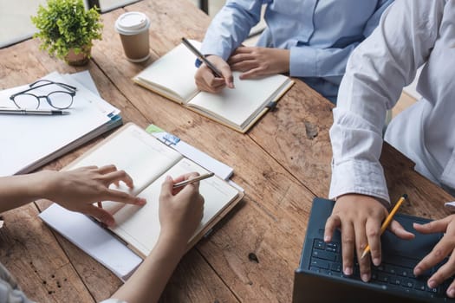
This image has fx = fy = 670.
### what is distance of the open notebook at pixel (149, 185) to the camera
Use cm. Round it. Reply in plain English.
The open notebook at pixel (149, 185) appears at a camera distance of 114 centimetres.

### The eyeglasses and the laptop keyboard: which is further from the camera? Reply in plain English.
Of the eyeglasses and the laptop keyboard, the one farther from the camera is the eyeglasses.

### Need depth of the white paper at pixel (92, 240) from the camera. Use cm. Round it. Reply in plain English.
The distance between the lens and the white paper at pixel (92, 240) is 107 centimetres.

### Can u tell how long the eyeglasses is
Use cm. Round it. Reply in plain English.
Measured end to end, the eyeglasses is approximately 13 centimetres.

